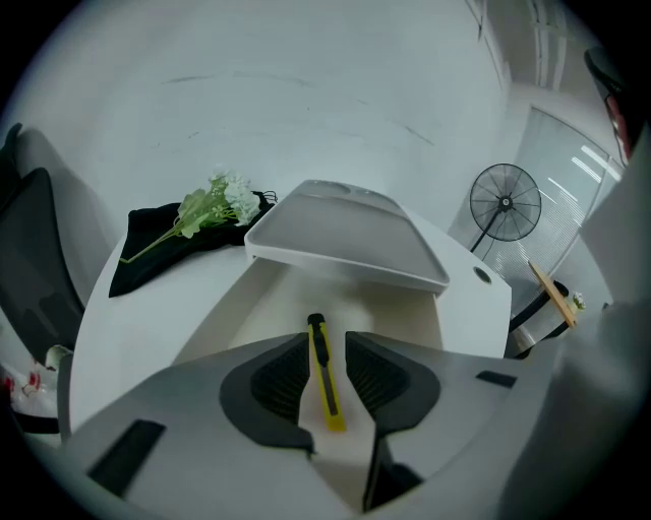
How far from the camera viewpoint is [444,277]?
135 millimetres

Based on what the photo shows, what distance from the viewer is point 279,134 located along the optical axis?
1.026ft

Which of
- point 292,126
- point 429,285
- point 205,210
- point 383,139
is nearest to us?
point 429,285

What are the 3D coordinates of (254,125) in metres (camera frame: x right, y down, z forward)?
(-0.167, -0.316, 0.270)

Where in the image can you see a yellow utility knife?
(327, 377)

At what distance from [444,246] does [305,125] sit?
1.716 feet

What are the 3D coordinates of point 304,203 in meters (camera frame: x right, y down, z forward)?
(-0.029, -0.077, 0.200)

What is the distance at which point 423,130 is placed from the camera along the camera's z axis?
49.7cm

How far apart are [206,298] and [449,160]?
4.254 ft

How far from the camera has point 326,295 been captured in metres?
0.188

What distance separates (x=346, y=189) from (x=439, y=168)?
2.958 ft

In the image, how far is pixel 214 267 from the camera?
19.4 centimetres

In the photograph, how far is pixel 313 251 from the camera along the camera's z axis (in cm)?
12.6

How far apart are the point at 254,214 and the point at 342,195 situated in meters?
0.152

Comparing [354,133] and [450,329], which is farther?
[354,133]

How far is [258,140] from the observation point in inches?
11.78

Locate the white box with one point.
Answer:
[239,306]

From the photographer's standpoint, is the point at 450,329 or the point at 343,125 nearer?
the point at 450,329

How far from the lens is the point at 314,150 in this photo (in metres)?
0.386
